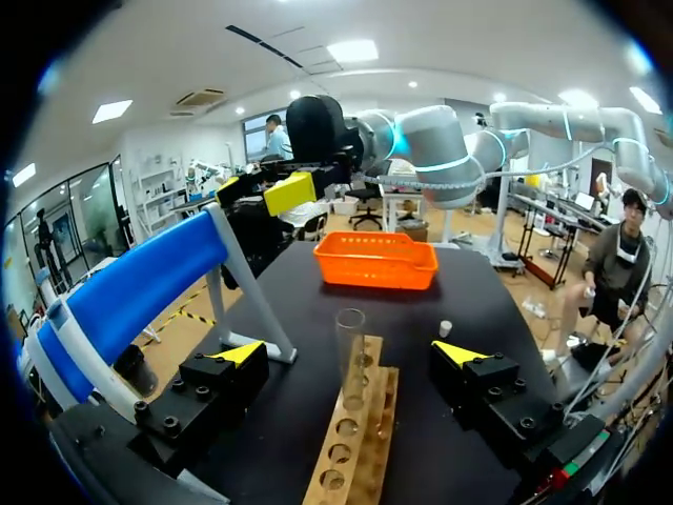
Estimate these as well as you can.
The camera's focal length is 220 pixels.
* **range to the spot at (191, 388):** 0.06 metres.
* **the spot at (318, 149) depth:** 0.24 metres.
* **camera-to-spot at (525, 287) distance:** 1.65 metres.
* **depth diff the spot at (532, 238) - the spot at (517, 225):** -0.47 metres.
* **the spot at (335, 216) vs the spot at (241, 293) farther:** The spot at (335, 216).
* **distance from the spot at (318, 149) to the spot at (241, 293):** 1.93 metres.
